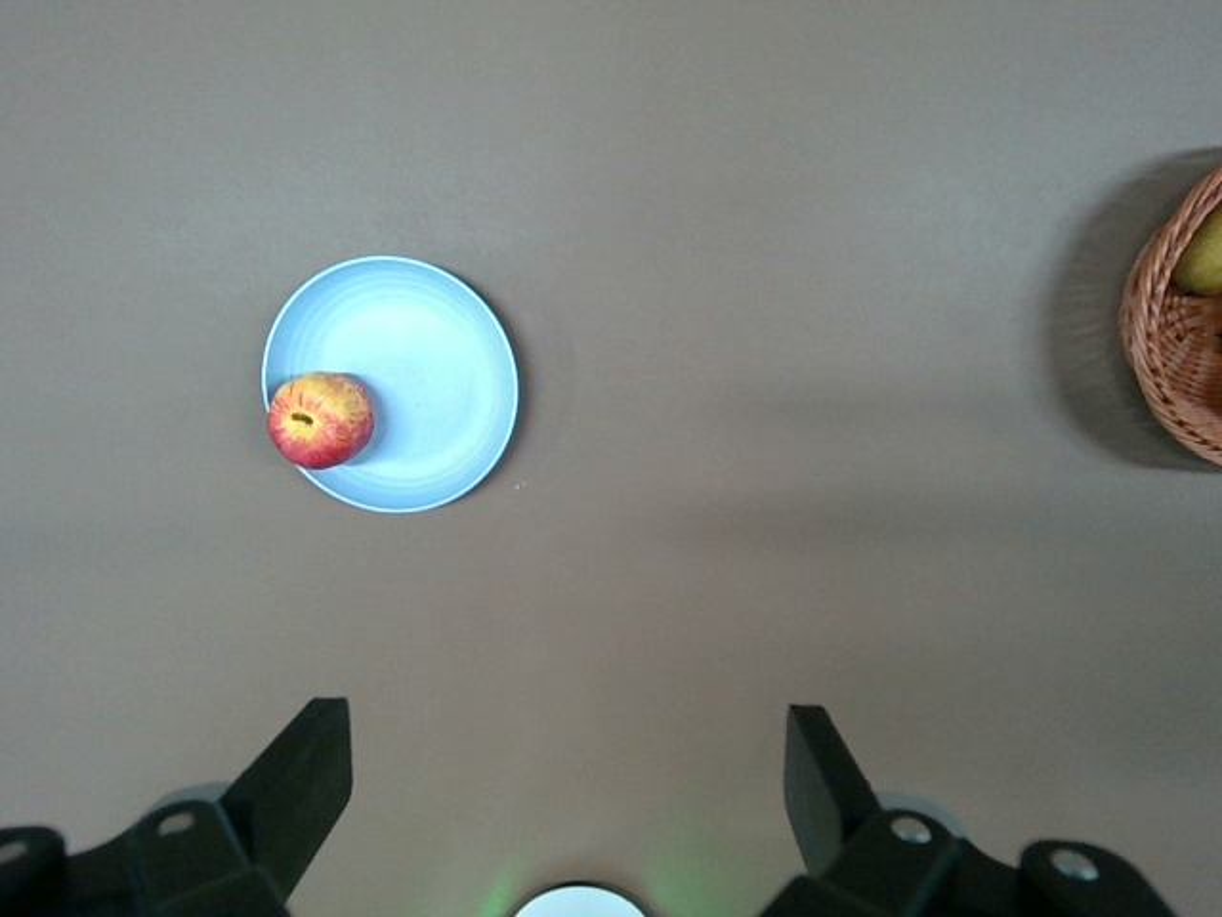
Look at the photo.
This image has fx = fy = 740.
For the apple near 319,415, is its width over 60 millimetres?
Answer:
yes
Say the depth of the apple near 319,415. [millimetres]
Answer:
539 millimetres
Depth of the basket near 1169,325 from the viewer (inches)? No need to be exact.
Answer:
23 inches
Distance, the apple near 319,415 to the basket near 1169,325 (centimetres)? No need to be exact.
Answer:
65 centimetres
